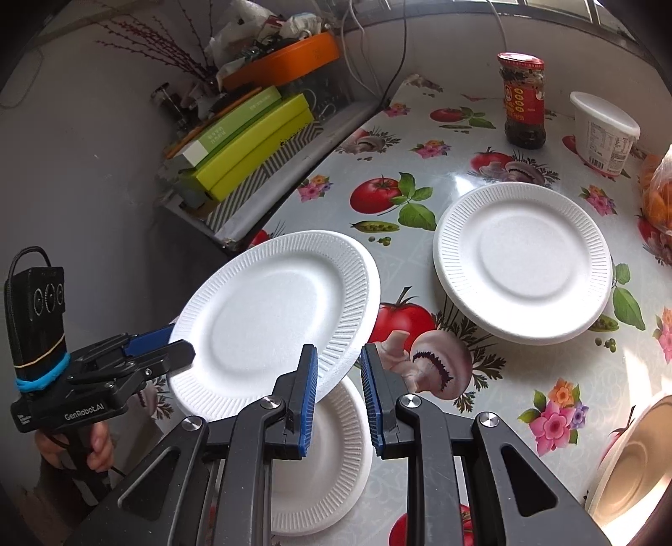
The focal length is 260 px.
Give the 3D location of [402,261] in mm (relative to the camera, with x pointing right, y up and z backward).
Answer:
(64, 22, -241)

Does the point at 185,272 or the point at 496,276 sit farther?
the point at 185,272

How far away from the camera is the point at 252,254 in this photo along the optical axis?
0.702 feet

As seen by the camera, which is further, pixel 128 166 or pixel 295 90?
pixel 128 166

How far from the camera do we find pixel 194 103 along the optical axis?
64.3cm

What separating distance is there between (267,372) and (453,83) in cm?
59.8

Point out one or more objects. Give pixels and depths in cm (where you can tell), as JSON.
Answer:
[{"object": "white tub", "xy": [603, 130]}, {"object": "chili sauce jar", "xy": [523, 101]}, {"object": "white foam plate", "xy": [273, 324], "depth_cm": 17.2}]

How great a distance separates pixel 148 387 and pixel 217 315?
186 mm

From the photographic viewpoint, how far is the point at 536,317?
6.10 inches

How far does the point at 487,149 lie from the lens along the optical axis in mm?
278

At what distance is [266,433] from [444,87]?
62.3 centimetres

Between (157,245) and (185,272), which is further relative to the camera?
(185,272)

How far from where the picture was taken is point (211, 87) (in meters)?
0.54

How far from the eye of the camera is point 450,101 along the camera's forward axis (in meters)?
0.38

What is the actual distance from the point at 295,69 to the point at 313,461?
61.7 centimetres

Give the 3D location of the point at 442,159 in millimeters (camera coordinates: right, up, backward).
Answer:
(144, 169, -296)

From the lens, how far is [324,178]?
37.1 cm

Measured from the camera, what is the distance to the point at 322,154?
465mm
